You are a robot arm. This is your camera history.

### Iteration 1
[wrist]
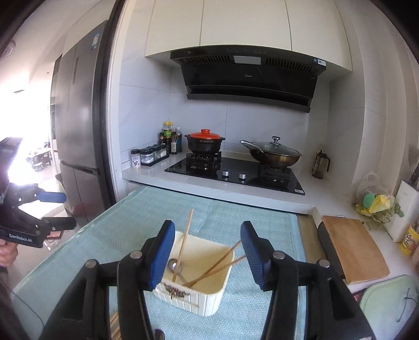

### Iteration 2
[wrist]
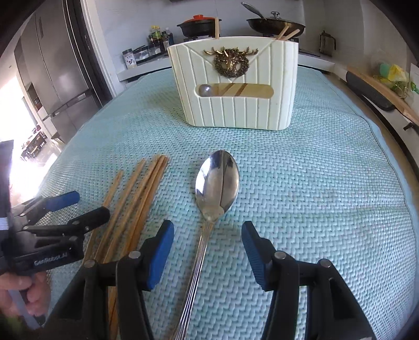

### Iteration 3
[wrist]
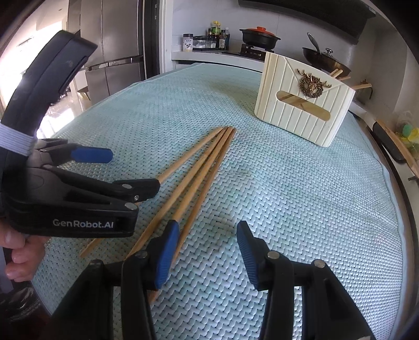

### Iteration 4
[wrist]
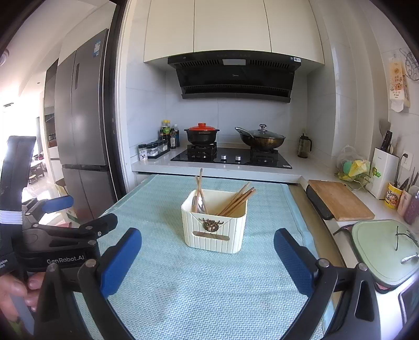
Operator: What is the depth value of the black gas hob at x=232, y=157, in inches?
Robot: ~40.5 in
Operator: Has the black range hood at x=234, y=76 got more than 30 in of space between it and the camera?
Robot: Yes
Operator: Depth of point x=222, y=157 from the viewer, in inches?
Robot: ~37.5 in
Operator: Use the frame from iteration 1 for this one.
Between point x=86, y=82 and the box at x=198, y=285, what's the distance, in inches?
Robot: ~46.0 in
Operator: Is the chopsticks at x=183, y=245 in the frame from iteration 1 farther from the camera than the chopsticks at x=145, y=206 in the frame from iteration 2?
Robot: Yes
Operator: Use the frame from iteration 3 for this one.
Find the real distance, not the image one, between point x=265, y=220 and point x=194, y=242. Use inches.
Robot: ~2.6 in
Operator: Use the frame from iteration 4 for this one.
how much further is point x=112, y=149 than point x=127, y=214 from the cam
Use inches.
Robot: ~12.1 in
